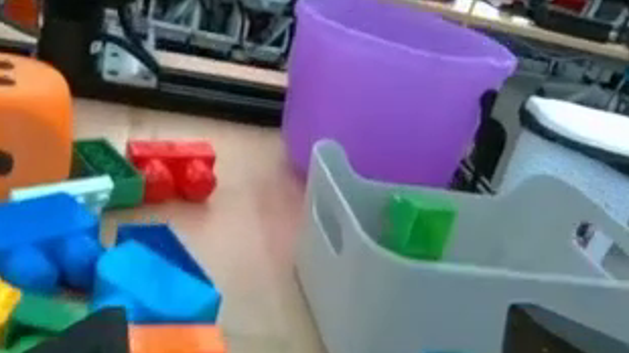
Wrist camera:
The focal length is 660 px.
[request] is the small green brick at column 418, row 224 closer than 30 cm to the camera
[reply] no
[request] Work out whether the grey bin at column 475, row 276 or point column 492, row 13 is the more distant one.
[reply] point column 492, row 13
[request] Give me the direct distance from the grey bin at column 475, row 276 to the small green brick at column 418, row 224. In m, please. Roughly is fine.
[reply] 0.10 m
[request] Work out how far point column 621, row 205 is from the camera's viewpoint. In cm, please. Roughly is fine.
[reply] 201 cm
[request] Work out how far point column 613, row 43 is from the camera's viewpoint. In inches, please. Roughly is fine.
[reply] 98 in
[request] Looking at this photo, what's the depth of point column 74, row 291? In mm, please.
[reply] 343 mm
